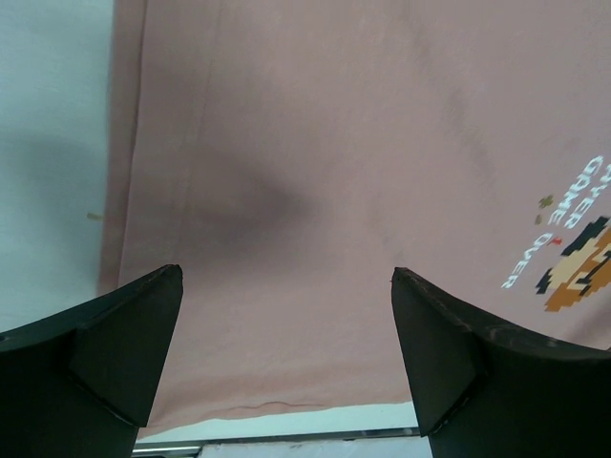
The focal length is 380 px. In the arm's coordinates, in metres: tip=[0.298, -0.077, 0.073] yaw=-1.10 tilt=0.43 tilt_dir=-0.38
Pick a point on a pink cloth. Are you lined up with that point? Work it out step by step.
Pink cloth: pixel (327, 143)
Where the gripper would land: (251, 202)
Gap right in the image ≈ 0.041 m
Gap up in the image ≈ 0.027 m
Image right, in the arm's axes = (cos(yaw), sin(yaw)) = (cos(-1.10), sin(-1.10)) = (0.454, -0.891)
Image up, in the arm's axes = (-sin(yaw), cos(yaw)) = (0.891, 0.454)
Move = gap right * image right + gap up * image up = 0.041 * (0.454, -0.891) + 0.027 * (0.891, 0.454) = (0.043, -0.024) m
Goal = tip + move = (0.298, -0.077) + (0.043, -0.024) = (0.341, -0.101) m
Distance to move = sqrt(0.043^2 + (-0.024)^2) = 0.049 m
Lined up (within 0.02 m)? 0.049 >= 0.02, so no
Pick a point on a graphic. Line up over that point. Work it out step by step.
Graphic: pixel (582, 272)
Where the gripper would land: (251, 202)
Gap right in the image ≈ 0.298 m
Gap up in the image ≈ -0.127 m
Image right, in the arm's axes = (cos(yaw), sin(yaw)) = (cos(-1.10), sin(-1.10)) = (0.454, -0.891)
Image up, in the arm's axes = (-sin(yaw), cos(yaw)) = (0.891, 0.454)
Move = gap right * image right + gap up * image up = 0.298 * (0.454, -0.891) + (-0.127) * (0.891, 0.454) = (0.022, -0.323) m
Goal = tip + move = (0.298, -0.077) + (0.022, -0.323) = (0.320, -0.400) m
Distance to move = sqrt(0.022^2 + (-0.323)^2) = 0.324 m
Lined up to begin with (within 0.02 m)? 0.324 >= 0.02, so no
